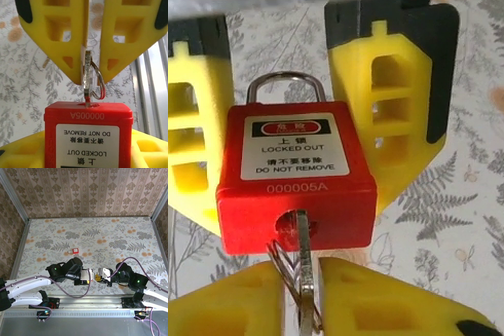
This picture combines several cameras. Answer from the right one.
How far away along the pointing direction is the red padlock at (299, 178) from the gripper fingertips? 1.4 centimetres
how far left right up down to get on the red padlock at (299, 178) left 0.0 centimetres, up 1.9 centimetres
